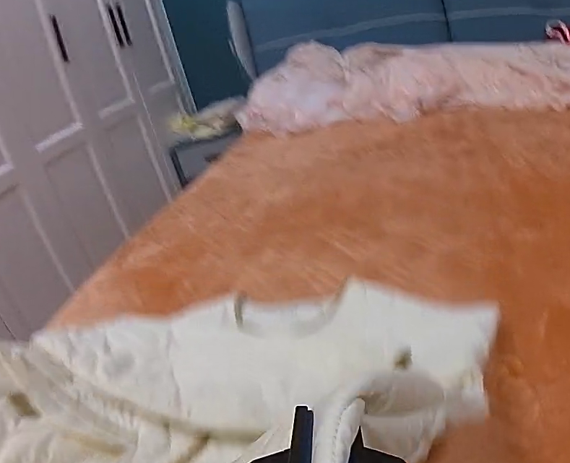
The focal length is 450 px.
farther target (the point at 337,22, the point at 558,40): the point at 337,22
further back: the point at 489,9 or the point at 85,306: the point at 489,9
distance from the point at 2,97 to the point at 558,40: 6.7 feet
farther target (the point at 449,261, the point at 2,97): the point at 2,97
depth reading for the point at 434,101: 4.6 feet
